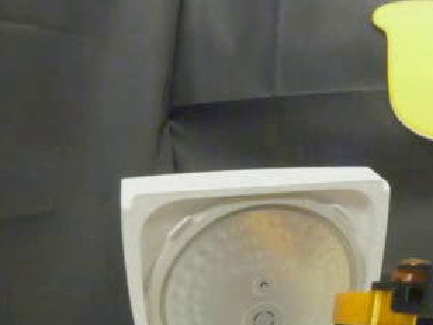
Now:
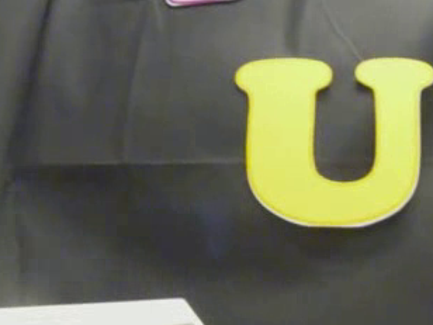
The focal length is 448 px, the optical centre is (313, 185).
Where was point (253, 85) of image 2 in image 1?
[389, 23]
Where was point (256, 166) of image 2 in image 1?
[398, 92]
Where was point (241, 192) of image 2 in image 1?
[386, 115]
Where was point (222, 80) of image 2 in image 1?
[361, 21]
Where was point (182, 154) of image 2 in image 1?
[330, 84]
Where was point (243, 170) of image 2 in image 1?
[387, 96]
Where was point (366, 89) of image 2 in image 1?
out of view
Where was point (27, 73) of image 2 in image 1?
[173, 27]
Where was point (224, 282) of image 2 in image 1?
hidden
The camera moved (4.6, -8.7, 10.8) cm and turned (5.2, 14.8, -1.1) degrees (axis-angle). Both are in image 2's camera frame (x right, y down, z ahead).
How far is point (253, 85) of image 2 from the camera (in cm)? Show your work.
In image 1: (389, 23)
Lens distortion: too large to triangulate
Depth ≈ 78.5 cm
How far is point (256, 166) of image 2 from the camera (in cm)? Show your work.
In image 1: (398, 92)
Lens distortion: too large to triangulate
Depth ≈ 77.4 cm
